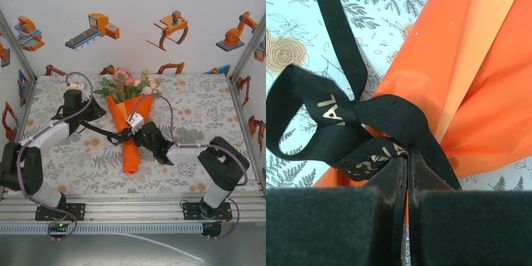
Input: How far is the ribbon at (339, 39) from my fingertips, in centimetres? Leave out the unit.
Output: 16.8
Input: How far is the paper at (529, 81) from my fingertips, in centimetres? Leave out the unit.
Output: 11.3
